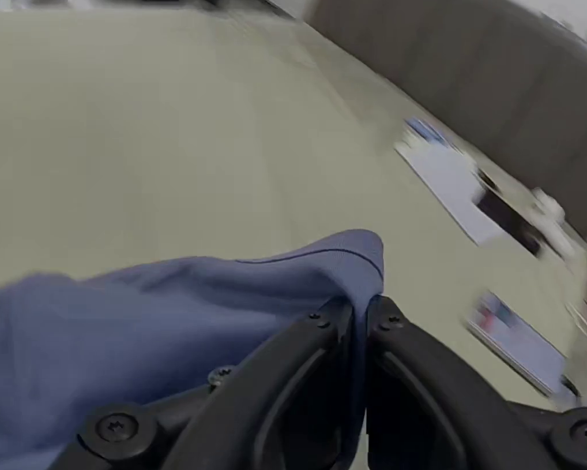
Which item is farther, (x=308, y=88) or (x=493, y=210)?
(x=308, y=88)

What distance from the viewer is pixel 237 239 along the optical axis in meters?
0.320

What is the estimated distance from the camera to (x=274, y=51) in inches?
26.64

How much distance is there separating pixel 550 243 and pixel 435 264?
30.9cm

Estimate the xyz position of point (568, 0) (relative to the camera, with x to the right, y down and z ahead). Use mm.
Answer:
(4908, -4060, 3305)

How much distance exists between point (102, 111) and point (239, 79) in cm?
25.6

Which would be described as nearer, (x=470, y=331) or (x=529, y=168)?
(x=470, y=331)

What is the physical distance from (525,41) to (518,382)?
0.646m

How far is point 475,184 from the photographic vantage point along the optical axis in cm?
52.9

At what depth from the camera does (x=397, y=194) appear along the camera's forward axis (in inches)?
17.49

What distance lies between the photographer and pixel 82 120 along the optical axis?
0.348 metres

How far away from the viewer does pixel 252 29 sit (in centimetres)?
74.0

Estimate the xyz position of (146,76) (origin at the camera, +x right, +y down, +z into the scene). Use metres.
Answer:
(-0.246, -0.233, 0.453)

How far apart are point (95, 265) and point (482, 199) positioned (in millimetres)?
560

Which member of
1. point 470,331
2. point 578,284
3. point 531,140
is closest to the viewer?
point 470,331

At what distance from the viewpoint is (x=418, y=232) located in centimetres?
40.5

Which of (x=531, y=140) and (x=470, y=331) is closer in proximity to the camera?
(x=470, y=331)

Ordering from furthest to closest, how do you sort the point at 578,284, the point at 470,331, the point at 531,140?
the point at 531,140, the point at 578,284, the point at 470,331

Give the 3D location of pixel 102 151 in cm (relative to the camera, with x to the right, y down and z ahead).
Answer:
(-22.2, -8.0, 33.1)

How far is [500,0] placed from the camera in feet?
1.559

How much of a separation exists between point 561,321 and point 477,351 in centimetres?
18.4

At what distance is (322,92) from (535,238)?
1.617ft

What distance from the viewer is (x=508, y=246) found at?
1.448 ft
